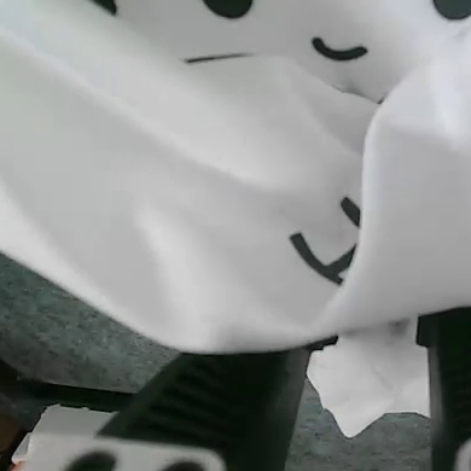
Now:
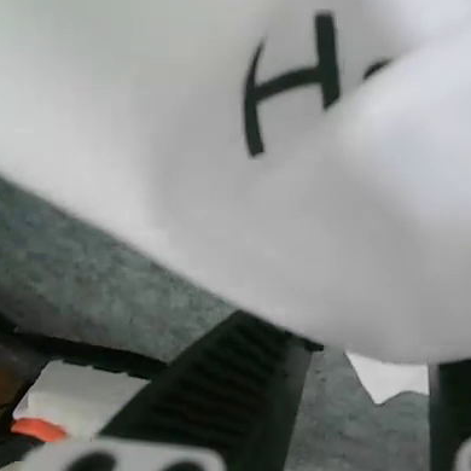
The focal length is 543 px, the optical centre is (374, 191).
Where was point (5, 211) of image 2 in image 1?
[22, 270]
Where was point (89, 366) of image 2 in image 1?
[85, 408]
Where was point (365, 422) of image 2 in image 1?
[331, 439]
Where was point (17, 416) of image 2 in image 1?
[16, 459]
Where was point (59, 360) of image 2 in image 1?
[57, 404]
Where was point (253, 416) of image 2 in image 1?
on the gripper
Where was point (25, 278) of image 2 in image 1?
[33, 328]
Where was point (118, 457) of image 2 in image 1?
on the gripper
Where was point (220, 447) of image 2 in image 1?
on the gripper
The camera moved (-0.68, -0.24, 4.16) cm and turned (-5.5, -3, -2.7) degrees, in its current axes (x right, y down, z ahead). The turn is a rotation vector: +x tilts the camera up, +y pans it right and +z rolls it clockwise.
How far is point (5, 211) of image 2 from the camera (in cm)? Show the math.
Same point in image 1: (22, 270)
Lens distortion: small
Without the rotation = (22, 270) rotated by (5.5, 3, 2.7) degrees = (62, 200)
Parallax in x = 62 - 5 = 57 px
Pixels from centre = 62 - 374 = -312 px
Depth = (focal length * move right - pixels from centre * move ahead) / parallax = (543 * (-0.68) - (-312) * 4.16) / 57 = (-369.24 - (-1297.92)) / 57 = 928.68 / 57 = 16.3 cm
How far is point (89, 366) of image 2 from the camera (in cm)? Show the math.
Same point in image 1: (85, 408)
Lens distortion: small
Without the rotation = (85, 408) rotated by (5.5, 3, 2.7) degrees = (121, 333)
Parallax in y = 333 - 366 = -33 px
Pixels from centre = 333 - 191 = 142 px
Depth = (focal length * move down - pixels from centre * move ahead) / parallax = (543 * (-0.24) - 142 * 4.16) / (-33) = (-130.32 - 590.72) / (-33) = -721.04 / (-33) = 21.8 cm
